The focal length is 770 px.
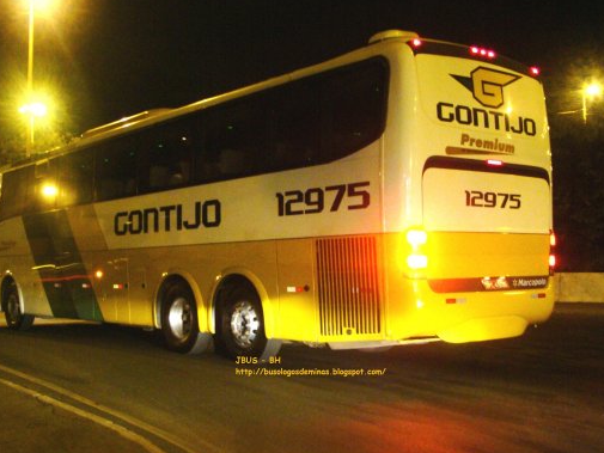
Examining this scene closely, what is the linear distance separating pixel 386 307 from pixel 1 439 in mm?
3924

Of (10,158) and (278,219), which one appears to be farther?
(10,158)

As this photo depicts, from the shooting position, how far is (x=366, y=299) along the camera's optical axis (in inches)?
327

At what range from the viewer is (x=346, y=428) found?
6.76 metres

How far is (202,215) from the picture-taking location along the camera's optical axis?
35.1 ft

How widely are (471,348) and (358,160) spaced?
464cm

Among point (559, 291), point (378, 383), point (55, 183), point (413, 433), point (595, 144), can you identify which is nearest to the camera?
point (413, 433)

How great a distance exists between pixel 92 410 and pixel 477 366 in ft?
16.1

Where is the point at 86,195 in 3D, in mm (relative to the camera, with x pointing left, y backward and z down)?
(3794, -13460, -548)

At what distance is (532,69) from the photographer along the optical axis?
9.83 meters

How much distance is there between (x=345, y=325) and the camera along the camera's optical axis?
8.55m

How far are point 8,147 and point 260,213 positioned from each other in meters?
23.4

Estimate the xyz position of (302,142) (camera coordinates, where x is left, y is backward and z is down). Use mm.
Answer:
(0, -9153, -998)

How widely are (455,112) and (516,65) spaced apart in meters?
1.49

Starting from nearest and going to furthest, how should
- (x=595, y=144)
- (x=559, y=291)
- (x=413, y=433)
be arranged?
(x=413, y=433), (x=559, y=291), (x=595, y=144)

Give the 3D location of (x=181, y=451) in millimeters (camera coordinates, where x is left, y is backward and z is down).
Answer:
(952, -6064, 1771)

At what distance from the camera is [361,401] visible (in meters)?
7.90

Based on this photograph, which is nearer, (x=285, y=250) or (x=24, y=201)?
(x=285, y=250)

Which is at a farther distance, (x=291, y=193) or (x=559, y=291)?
(x=559, y=291)

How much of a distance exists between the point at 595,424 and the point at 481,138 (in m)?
3.49

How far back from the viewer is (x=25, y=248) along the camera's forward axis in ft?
50.6

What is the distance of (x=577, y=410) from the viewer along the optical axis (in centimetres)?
724

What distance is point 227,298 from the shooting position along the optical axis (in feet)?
34.0
